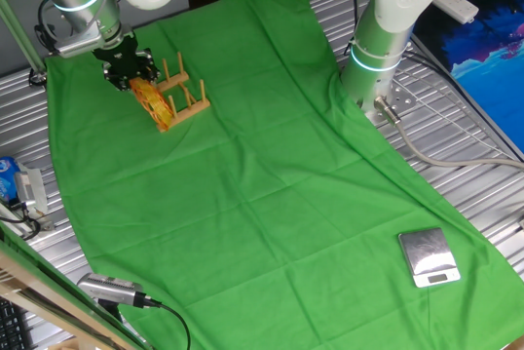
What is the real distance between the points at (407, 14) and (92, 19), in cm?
62.0
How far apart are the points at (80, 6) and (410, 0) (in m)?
0.624
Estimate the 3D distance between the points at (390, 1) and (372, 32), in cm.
10.3
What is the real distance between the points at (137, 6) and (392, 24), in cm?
53.2
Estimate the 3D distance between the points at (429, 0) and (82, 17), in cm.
66.6
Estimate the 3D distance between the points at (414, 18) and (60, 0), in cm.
68.7
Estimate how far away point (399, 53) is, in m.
1.049
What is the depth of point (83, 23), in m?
0.820
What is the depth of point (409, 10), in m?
0.914
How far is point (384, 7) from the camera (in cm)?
91.0
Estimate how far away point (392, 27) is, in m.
0.960
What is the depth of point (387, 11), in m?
0.918
